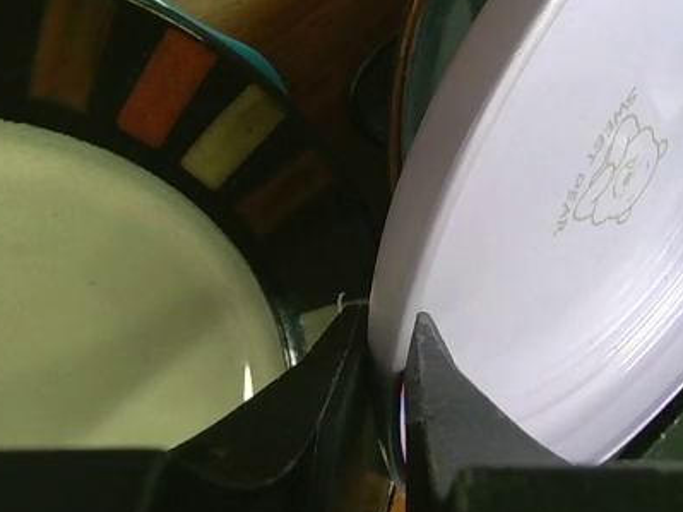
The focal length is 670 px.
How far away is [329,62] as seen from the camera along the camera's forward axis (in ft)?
0.706

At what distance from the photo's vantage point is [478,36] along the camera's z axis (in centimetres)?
9.9

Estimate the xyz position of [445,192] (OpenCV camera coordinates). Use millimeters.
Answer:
(15, -9, 97)

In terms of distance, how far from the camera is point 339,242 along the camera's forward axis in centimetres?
17.8

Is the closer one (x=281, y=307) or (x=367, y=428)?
(x=367, y=428)

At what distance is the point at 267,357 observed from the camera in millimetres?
185

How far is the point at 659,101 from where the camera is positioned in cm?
16.8

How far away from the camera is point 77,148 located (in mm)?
149

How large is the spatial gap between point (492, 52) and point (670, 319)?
0.166 metres

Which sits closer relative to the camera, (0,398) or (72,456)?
(72,456)

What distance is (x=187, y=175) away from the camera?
0.524 ft

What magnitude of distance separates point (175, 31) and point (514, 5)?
0.254 ft

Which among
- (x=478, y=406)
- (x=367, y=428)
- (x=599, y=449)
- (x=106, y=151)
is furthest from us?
(x=599, y=449)

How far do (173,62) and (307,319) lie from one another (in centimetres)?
7.5

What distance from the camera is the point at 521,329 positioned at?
0.182 metres

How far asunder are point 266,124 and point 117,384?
2.84 inches

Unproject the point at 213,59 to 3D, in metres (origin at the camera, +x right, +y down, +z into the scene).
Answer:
(-0.028, -0.043, 0.148)

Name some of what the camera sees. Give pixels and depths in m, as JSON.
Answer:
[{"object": "lavender plate", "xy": [673, 122], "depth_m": 0.178}]
